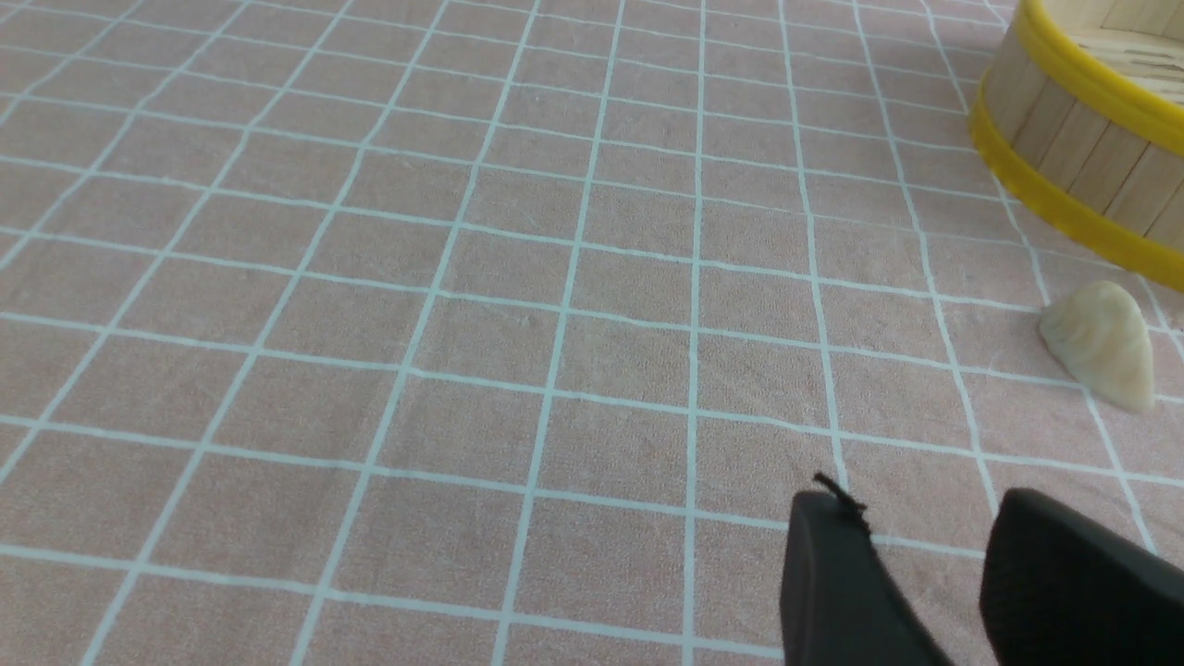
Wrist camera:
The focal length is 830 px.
Question: How wide must the gripper open to fit around the cream dumpling at (x=1100, y=341)? Tell me briefly.
Answer: Around 3.3 cm, I'd say.

Question: Tell me how long the cream dumpling at (x=1100, y=341) is, end to end. Tell me briefly.
Answer: About 5.1 cm, I think.

Question: what is distance of the cream dumpling at (x=1100, y=341) to the camera
Tell me briefly.
Answer: I'd say 31.9 cm.

